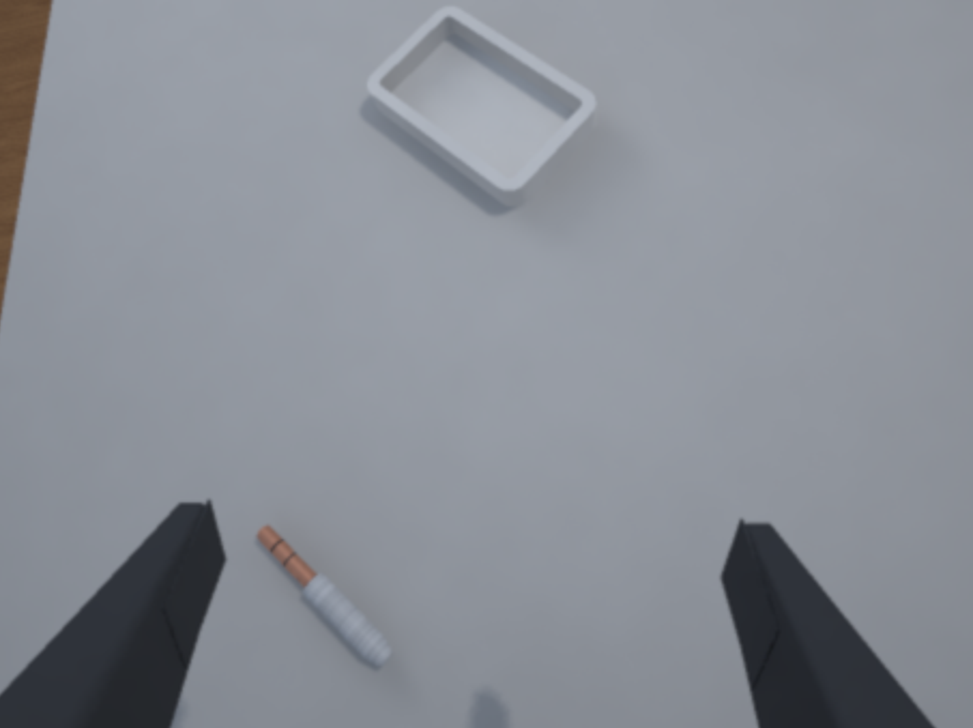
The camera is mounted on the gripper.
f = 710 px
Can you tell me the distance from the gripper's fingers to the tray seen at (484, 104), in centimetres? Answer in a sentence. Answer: The tray seen at (484, 104) sits 24.4 cm from the gripper's fingertips.
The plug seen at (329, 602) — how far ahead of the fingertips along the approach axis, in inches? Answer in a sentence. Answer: Along the gripper's pointing direction, the plug seen at (329, 602) lies ahead of the fingertips by 2.7 in.
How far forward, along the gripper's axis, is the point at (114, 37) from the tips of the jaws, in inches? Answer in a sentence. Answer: The gripper's remaining advance to be level with the point at (114, 37) is 12.5 in.
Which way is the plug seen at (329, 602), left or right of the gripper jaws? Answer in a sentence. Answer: With the gripper as reference, the plug seen at (329, 602) sits to the left.
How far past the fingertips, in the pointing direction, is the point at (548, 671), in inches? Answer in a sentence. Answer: In the gripper's forward direction, the gap from the tips to the point at (548, 671) measures 1.9 in.
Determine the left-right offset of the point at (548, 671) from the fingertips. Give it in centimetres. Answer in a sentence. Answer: The TCP must translate sideways to align with the point at (548, 671), by 2.3 cm to the right.
